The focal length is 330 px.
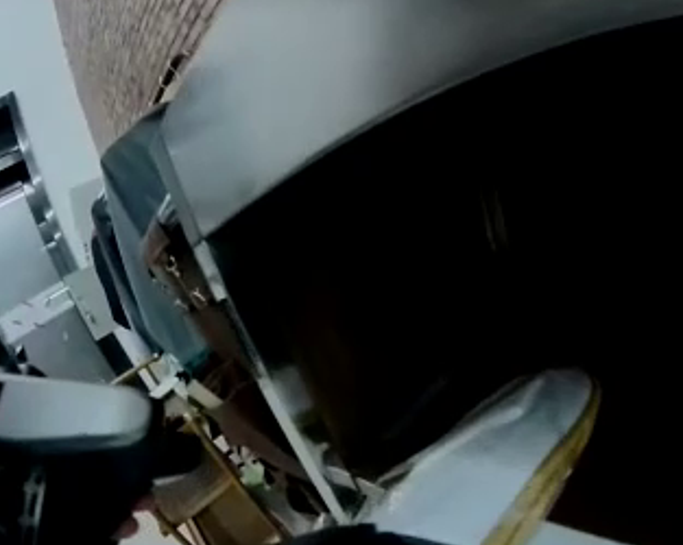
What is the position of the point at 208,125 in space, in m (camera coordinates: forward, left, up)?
(0.155, 0.063, 0.072)

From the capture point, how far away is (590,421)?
0.176 meters

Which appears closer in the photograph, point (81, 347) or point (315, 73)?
point (315, 73)

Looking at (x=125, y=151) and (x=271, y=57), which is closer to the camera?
(x=271, y=57)

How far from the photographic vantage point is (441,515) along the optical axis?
7.43 inches

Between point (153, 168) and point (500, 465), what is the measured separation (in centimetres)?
83.5

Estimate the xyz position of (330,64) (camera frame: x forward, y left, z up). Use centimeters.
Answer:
(9.5, 0.4, 6.2)

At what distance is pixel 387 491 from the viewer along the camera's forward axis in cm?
22.9

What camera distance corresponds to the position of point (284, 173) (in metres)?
0.129

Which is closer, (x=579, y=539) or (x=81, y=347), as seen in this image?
(x=579, y=539)

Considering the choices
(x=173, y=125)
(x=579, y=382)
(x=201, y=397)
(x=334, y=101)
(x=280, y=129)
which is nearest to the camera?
(x=334, y=101)

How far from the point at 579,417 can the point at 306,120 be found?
0.245 meters

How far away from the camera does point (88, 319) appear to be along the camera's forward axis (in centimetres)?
207.9

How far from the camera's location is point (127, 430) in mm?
116

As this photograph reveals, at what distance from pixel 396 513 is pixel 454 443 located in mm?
75

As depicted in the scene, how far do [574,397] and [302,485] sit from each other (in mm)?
301

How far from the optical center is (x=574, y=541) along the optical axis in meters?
0.124

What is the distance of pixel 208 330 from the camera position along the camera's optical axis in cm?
38.1

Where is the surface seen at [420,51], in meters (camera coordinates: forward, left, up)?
(0.076, -0.018, 0.055)

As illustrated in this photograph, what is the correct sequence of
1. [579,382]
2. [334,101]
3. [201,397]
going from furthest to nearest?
[201,397] > [579,382] > [334,101]

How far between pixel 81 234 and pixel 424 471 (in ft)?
8.067

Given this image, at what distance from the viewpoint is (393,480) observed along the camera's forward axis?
0.233 metres

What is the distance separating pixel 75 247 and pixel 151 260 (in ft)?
7.209
